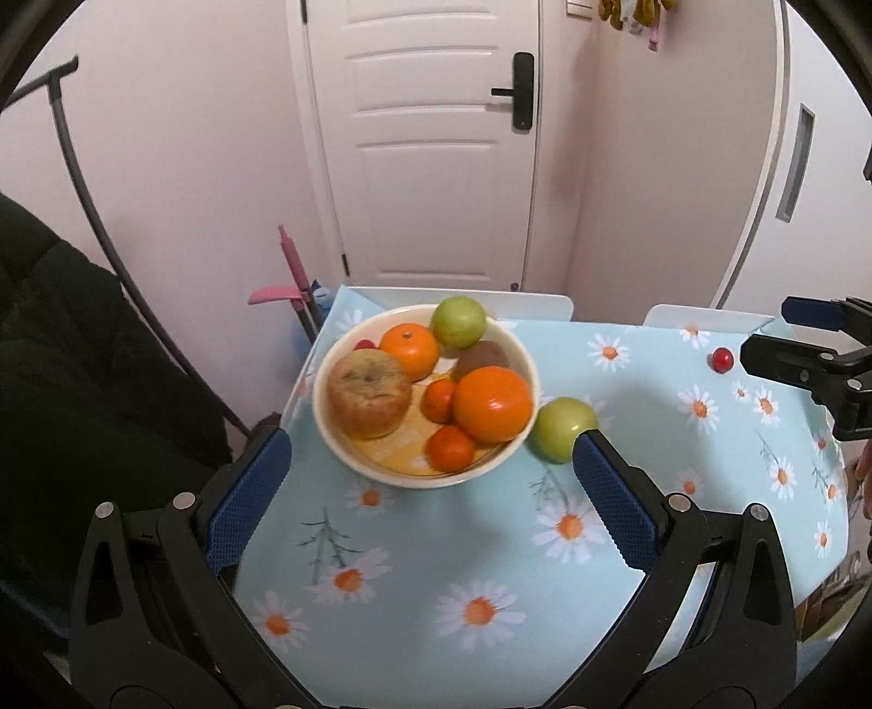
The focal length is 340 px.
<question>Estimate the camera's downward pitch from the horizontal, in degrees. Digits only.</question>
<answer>49</answer>
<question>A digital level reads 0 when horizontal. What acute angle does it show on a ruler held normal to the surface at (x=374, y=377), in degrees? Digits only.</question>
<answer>79</answer>
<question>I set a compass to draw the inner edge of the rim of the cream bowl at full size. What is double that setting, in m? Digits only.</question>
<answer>0.18</answer>
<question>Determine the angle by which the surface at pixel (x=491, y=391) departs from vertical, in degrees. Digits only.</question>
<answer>82</answer>
